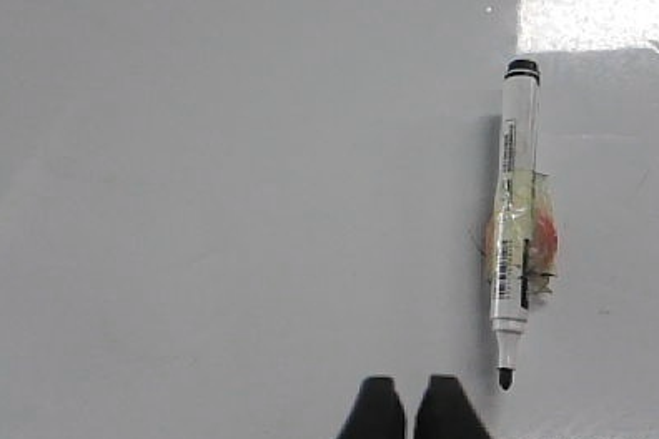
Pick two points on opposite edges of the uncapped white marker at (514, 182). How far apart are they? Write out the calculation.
True size ≈ 13.8 cm
Opposite edges: (505, 388), (521, 59)
Size in the image = √((521 - 505)² + (388 - 59)²) = 329 px
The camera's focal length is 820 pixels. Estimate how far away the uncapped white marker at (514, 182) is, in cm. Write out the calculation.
Distance = focal length · true size / size in the image = 820 · 13.8 / 329 = 34.4 cm
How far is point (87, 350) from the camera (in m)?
0.336
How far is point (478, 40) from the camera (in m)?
0.389
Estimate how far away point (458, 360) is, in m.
0.334
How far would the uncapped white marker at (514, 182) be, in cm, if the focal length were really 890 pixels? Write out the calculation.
Distance = focal length · true size / size in the image = 890 · 13.8 / 329 = 37.3 cm
